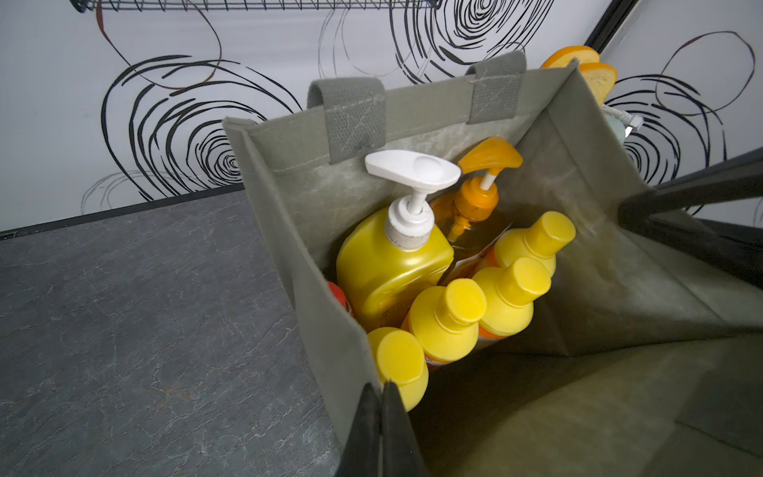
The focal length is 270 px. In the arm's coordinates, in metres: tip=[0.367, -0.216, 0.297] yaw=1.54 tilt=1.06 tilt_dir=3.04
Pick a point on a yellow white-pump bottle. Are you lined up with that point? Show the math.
Yellow white-pump bottle: at (396, 254)
Spot straight below the gripper: (350, 418)
Gap right in the picture: about 0.021 m
Gap up in the picture: about 0.095 m
Picture right, in the arm's axes = (cos(yaw), sin(yaw)) = (cos(1.54), sin(1.54)) = (0.031, 1.000)
Picture up, in the arm's axes = (-sin(yaw), cos(yaw)) = (-1.000, 0.031)
Move = gap right * picture right + gap up * picture up = 0.021 * (0.031, 1.000) + 0.095 * (-1.000, 0.031) = (-0.094, 0.024) m
Target = tip + move = (0.367, -0.216) + (-0.094, 0.024) = (0.273, -0.192) m
Distance to move = sqrt((-0.094)^2 + 0.024^2) = 0.097 m
Lined up (within 0.02 m)? 0.097 >= 0.02, so no
